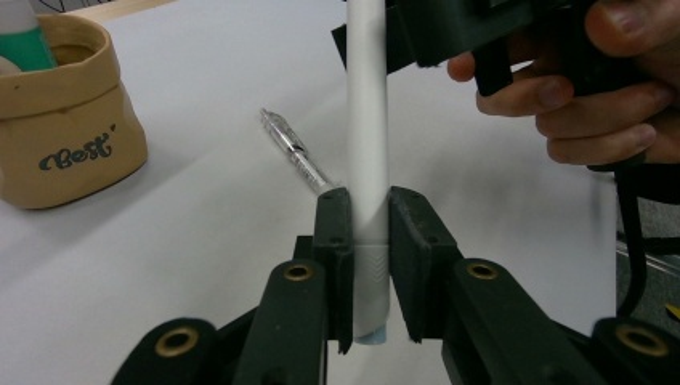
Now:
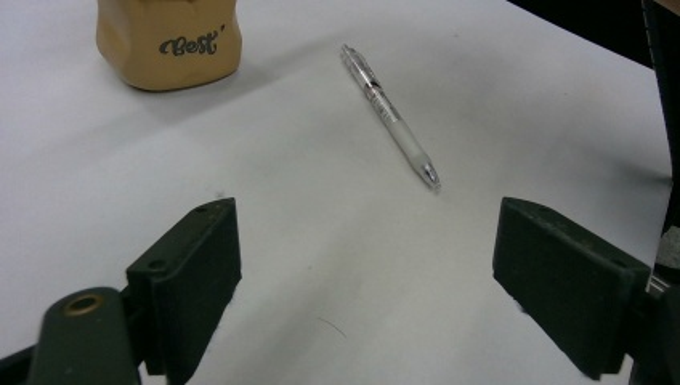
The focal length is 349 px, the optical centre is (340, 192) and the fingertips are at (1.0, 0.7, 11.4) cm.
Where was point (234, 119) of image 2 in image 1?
[146, 220]
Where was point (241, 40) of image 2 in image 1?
[143, 132]
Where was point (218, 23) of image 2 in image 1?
[106, 124]
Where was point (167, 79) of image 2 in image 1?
[60, 193]
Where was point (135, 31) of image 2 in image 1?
[4, 155]
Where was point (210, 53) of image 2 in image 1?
[105, 156]
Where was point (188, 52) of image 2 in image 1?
[76, 161]
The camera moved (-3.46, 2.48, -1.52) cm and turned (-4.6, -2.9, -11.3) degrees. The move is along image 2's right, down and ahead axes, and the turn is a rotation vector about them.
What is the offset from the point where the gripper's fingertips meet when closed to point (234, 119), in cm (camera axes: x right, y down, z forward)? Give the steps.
Same point in image 1: (146, 220)
Lens distortion: small
With the camera's turn undone = (146, 220) rotated by (4.6, 2.9, 11.3) degrees = (169, 156)
Shift in x = 169 - 234 = -65 px
Pixels from centre = 169 - 340 = -171 px
Depth = (focal length × move right - pixels from centre × move ahead) / shift = (349 × (-3.46) - (-171) × (-1.52)) / (-65) = (-1207.54 - 259.92) / (-65) = -1467.46 / (-65) = 22.6 cm
Right of the camera = (x - centre x) × depth / focal length = (234 - 340) × 22.6 / 349 = -6.9 cm
Down from the camera = (y - centre y) × depth / focal length = (119 - 192) × 22.6 / 349 = -4.7 cm
From the fingertips = (right, down, depth) - fingertips = (-6.9, -4.7, 22.6) - (1.0, 0.7, 11.4) = (-7.9, -5.4, 11.2) cm
If I closed now, would that point be between the fingertips? no
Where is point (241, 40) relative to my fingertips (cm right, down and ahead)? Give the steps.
Same point in image 1: (143, 132)
Lens distortion: small
With the camera's turn undone = (143, 132) rotated by (4.6, 2.9, 11.3) degrees = (180, 69)
Shift in x = 180 - 241 = -61 px
Pixels from centre = 180 - 340 = -160 px
Depth = (focal length × move right - pixels from centre × move ahead) / shift = (349 × (-3.46) - (-160) × (-1.52)) / (-61) = (-1207.54 - 243.2) / (-61) = -1450.74 / (-61) = 23.8 cm
Right of the camera = (x - centre x) × depth / focal length = (241 - 340) × 23.8 / 349 = -6.8 cm
Down from the camera = (y - centre y) × depth / focal length = (40 - 192) × 23.8 / 349 = -10.4 cm
From the fingertips = (right, down, depth) - fingertips = (-6.8, -10.4, 23.8) - (1.0, 0.7, 11.4) = (-7.8, -11.1, 12.4) cm
If I closed now, would that point be between the fingertips? no
